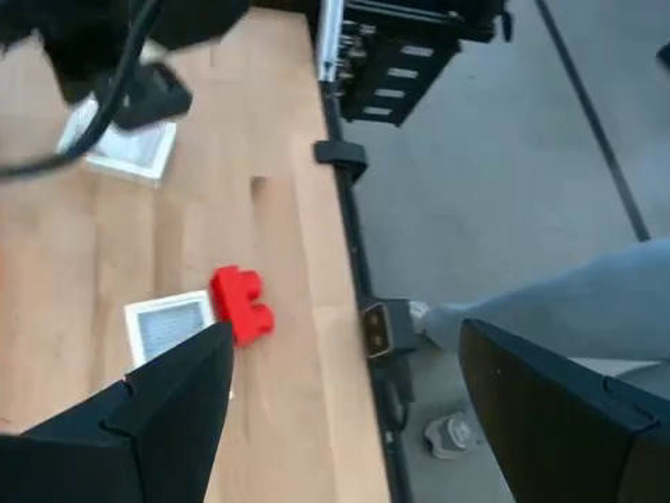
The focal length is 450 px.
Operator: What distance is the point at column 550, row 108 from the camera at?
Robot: around 83.8 inches
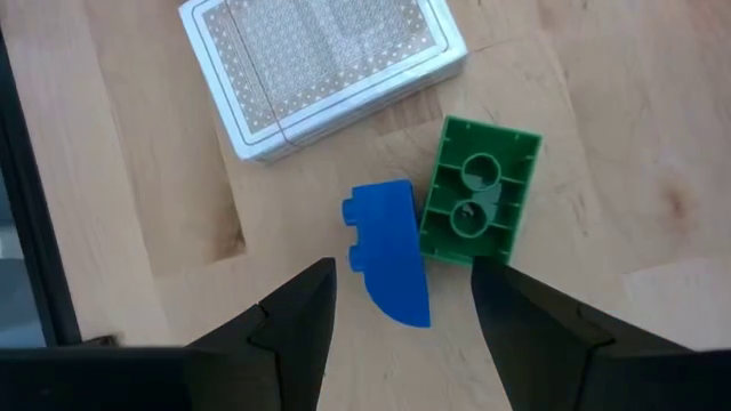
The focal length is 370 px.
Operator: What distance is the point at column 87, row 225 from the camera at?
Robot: around 6.6 inches
